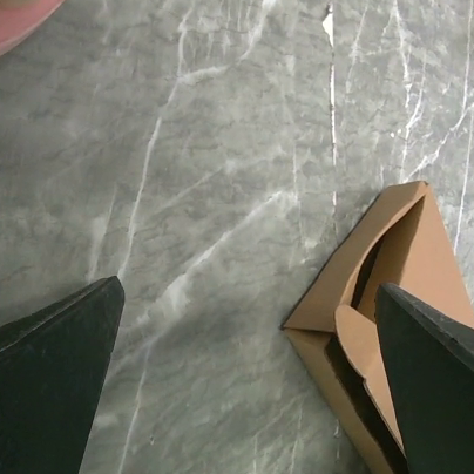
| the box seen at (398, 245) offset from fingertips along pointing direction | 9 centimeters |
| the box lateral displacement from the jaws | 8 centimeters right |
